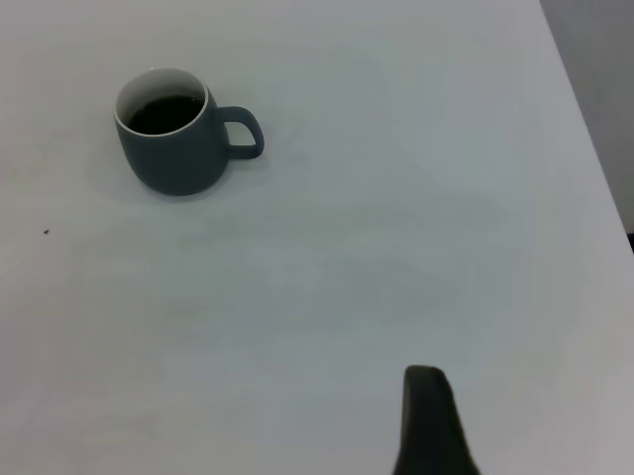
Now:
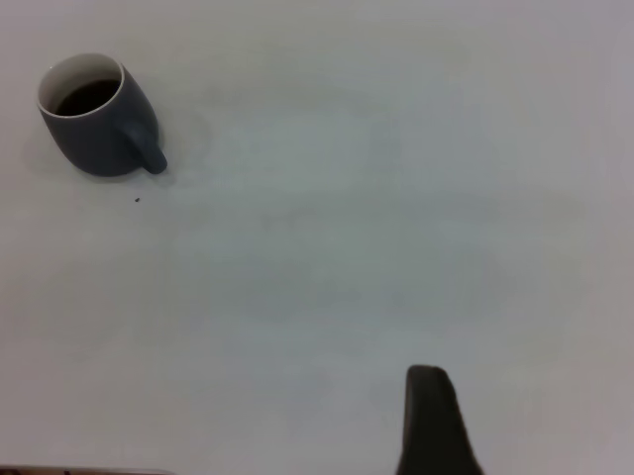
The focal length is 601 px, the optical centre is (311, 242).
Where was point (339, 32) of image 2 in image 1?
[249, 45]
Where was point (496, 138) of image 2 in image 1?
[408, 143]
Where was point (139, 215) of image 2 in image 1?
[50, 241]
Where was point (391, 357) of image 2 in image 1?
[319, 367]
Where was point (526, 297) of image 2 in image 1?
[444, 296]
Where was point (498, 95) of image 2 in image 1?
[407, 101]
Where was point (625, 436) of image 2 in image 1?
[545, 424]
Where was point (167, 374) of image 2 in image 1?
[88, 405]
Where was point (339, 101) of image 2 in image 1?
[253, 114]
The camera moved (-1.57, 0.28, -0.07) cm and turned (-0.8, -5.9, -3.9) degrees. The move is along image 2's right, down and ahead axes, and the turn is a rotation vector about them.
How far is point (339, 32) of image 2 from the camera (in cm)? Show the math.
Same point in image 1: (249, 45)
Lens distortion: small
Corrected for the turn = (249, 45) rotated by (0.8, 5.9, 3.9) degrees = (325, 35)
Parallax in x = 325 - 339 = -14 px
Pixels from centre = 325 - 311 = 14 px
Depth = (focal length * move right - pixels from centre * move ahead) / parallax = (601 * (-1.57) - 14 * (-0.07)) / (-14) = (-943.57 - (-0.98)) / (-14) = -942.59 / (-14) = 67.3 cm
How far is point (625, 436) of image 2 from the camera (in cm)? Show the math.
Same point in image 1: (545, 424)
Lens distortion: small
Corrected for the turn = (545, 424) rotated by (0.8, 5.9, 3.9) degrees = (605, 441)
Parallax in x = 605 - 625 = -20 px
Pixels from centre = 605 - 311 = 294 px
Depth = (focal length * move right - pixels from centre * move ahead) / parallax = (601 * (-1.57) - 294 * (-0.07)) / (-20) = (-943.57 - (-20.58)) / (-20) = -922.99 / (-20) = 46.1 cm
